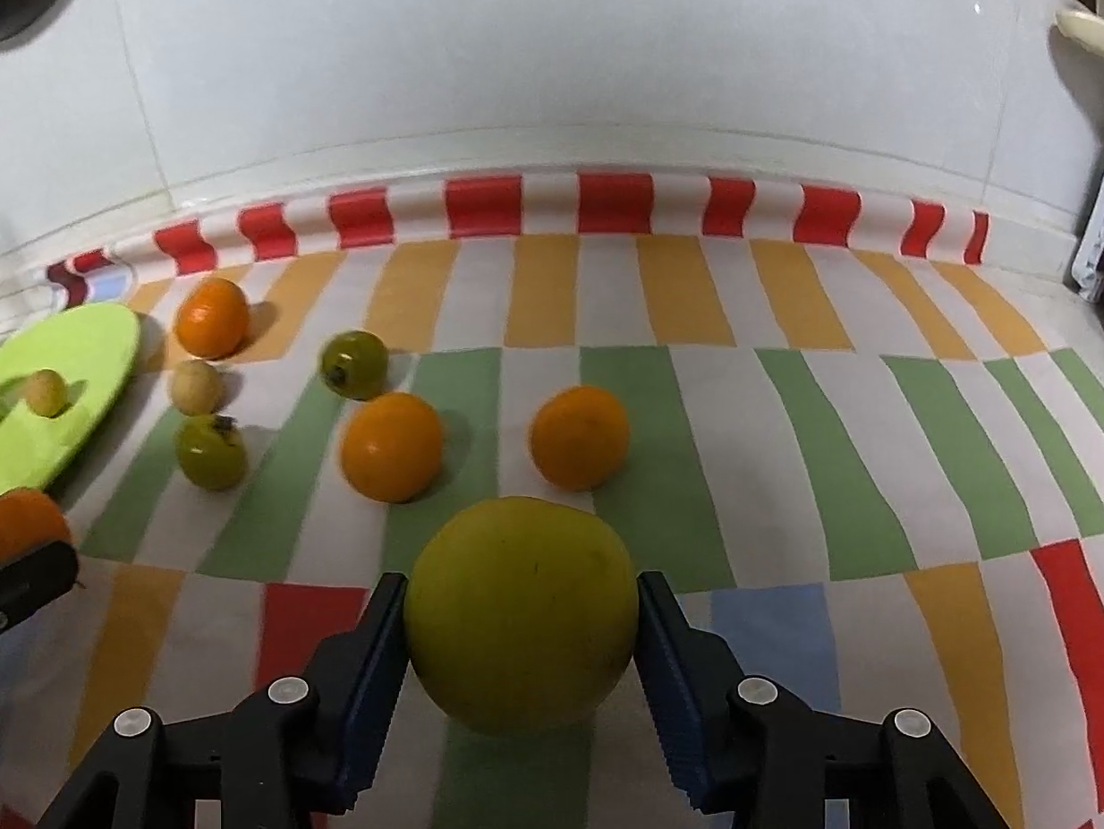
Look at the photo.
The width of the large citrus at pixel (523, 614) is 1.7 inches.
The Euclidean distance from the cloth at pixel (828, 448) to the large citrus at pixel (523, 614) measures 6.0 inches.
